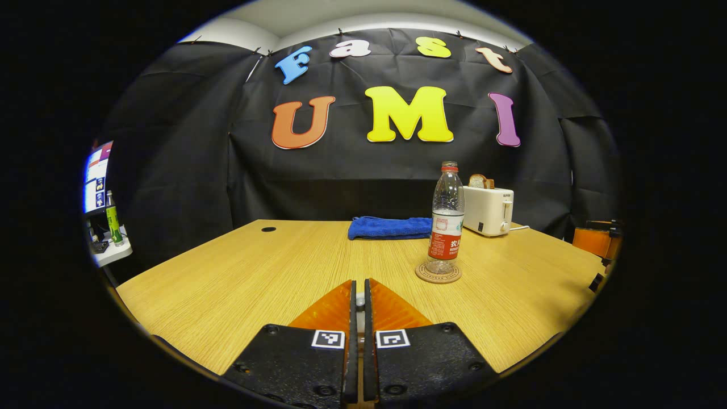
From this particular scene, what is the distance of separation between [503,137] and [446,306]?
0.75 meters

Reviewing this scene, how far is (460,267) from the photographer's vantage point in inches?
11.62

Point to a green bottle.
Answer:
[113, 221]

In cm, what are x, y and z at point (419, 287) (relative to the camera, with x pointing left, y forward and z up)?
(-9.0, 24.9, -13.9)

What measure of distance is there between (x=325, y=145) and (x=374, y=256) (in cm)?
51.4

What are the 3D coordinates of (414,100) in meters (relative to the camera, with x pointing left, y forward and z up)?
(-0.213, 0.580, 0.491)

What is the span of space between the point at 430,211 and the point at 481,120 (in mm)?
492

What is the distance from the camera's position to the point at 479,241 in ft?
1.39

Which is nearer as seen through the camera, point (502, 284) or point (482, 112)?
point (502, 284)

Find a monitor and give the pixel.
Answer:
(96, 176)

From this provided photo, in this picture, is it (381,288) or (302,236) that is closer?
(381,288)

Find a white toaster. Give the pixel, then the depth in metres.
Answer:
(487, 211), 0.428 metres

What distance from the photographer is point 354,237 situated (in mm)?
499

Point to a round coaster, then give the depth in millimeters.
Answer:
[437,278], 266 millimeters

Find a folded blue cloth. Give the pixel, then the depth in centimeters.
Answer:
[389, 227], 50.8 centimeters

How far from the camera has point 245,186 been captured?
2.365 ft

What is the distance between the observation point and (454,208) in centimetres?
25.7

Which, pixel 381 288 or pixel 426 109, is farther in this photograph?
pixel 426 109

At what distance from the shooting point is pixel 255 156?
2.245 ft

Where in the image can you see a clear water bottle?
(446,218)

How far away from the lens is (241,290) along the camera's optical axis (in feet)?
0.70

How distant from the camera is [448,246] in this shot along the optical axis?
0.27m

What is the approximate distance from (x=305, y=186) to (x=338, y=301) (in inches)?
24.80
